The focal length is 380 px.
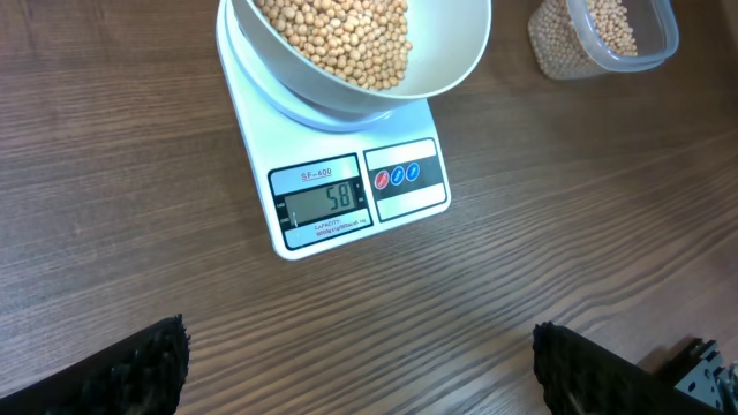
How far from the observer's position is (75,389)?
0.200 feet

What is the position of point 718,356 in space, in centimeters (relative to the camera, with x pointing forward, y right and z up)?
(42.7, 40.2, -17.1)

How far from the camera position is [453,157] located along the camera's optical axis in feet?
1.117

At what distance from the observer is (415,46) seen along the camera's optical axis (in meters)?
0.282

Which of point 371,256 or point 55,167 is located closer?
point 55,167

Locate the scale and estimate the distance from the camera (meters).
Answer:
[346, 196], 0.271 meters

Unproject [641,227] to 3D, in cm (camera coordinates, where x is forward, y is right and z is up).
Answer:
(44.7, 32.8, -2.3)

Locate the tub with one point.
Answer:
(600, 35)

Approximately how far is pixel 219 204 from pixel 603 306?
1.293 ft

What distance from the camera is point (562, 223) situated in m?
0.388

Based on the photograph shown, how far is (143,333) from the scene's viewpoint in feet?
0.264

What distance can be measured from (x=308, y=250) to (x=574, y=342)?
193 mm

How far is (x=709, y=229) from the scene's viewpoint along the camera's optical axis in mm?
513

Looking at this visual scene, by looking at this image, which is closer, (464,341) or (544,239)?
(464,341)

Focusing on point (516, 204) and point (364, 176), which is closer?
point (364, 176)

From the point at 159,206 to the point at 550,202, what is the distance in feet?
1.159

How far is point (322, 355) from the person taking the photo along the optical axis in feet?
0.862

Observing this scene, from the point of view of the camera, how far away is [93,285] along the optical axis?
21.3 centimetres

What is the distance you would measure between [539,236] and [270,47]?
0.997 feet
